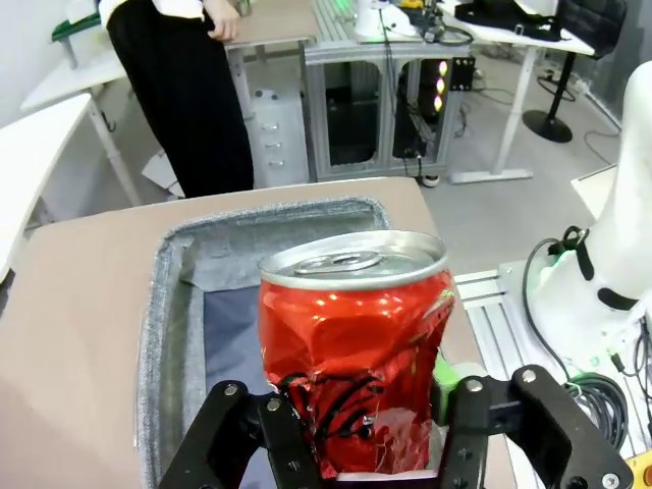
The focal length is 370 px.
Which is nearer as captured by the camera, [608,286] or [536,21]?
[608,286]

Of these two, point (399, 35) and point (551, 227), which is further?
point (551, 227)

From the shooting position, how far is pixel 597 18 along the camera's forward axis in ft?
4.765

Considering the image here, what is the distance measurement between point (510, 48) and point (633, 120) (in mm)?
3191

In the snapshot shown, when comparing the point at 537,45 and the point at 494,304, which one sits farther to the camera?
the point at 537,45

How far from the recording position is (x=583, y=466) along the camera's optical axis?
0.204ft

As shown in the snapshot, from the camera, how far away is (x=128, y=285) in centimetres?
39.4

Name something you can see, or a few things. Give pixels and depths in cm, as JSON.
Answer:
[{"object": "basket", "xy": [167, 306], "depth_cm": 30.4}, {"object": "dented red can", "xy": [351, 351], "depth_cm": 10.3}]

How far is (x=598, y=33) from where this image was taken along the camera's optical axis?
1.467m

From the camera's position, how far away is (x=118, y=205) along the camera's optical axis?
1730 mm

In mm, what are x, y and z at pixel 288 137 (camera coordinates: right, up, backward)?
(-158, 473, -1491)

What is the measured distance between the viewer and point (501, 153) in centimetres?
159.1

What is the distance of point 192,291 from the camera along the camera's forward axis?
1.194 ft

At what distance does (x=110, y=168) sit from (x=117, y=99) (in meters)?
0.760

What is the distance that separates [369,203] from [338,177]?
1303 mm

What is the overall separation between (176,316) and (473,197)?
1583 mm

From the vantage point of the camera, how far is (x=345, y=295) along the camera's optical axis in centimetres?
10.5

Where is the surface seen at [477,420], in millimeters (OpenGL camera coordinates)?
(41, -47, -88)
